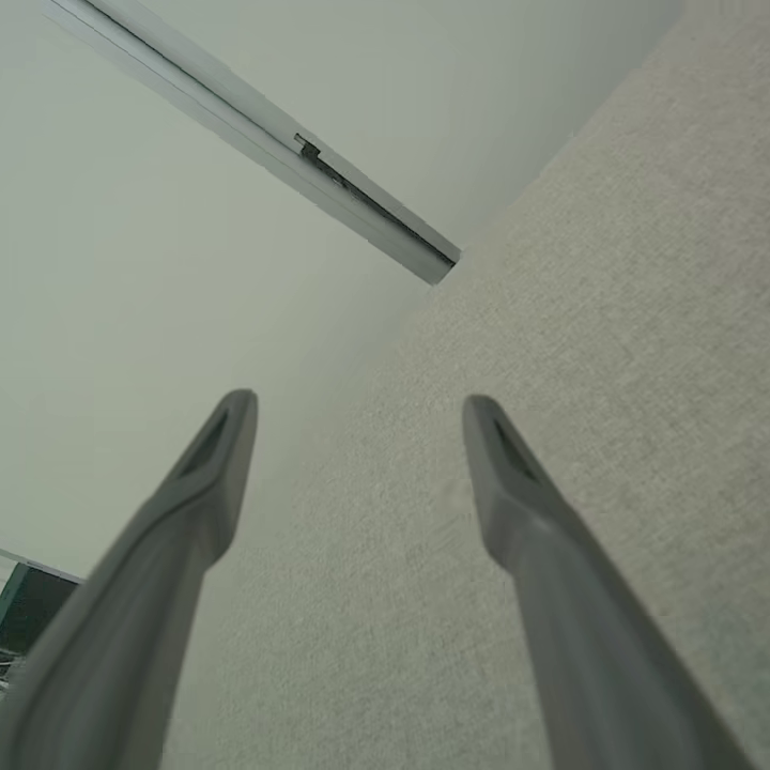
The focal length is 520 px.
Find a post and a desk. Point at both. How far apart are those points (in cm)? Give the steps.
Post: at (261, 128), depth: about 62.0 cm
Desk: at (752, 373), depth: about 16.0 cm
Difference across the image: about 38.3 cm
Depth difference = 62.0 - 16.0 = 46.0 cm
Total distance = sqrt(difference across the image^2 + depth difference^2) = sqrt(38.3^2 + 46.0^2) = 59.9 cm
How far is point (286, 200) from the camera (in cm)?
66.3
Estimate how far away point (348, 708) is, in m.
0.233
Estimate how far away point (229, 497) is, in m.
0.085
